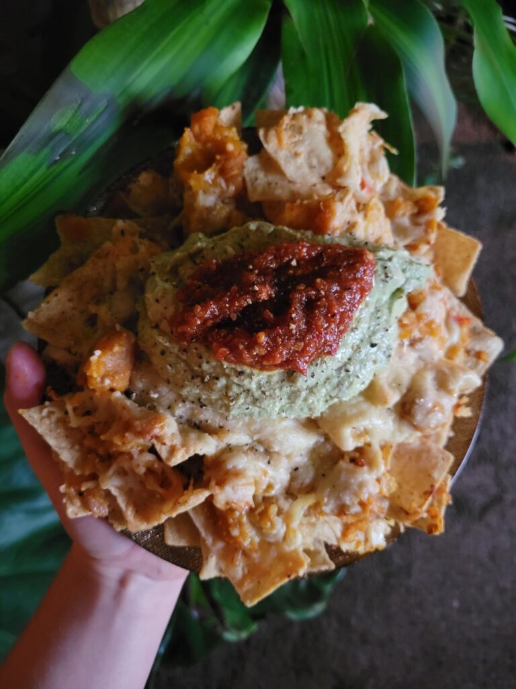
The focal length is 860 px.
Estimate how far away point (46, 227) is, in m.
0.463
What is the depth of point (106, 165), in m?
0.471
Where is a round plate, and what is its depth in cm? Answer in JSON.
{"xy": [336, 554], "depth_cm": 46.8}
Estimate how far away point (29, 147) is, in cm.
42.7
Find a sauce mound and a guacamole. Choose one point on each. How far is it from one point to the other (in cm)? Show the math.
Sauce mound: at (275, 303), depth: about 39.3 cm
Guacamole: at (279, 383), depth: about 40.8 cm
Offset across the image: about 3.7 cm
Depth offset = 40.8 - 39.3 = 1.5 cm
Distance = sqrt(offset across the image^2 + depth offset^2) = sqrt(3.7^2 + 1.5^2) = 4.0 cm
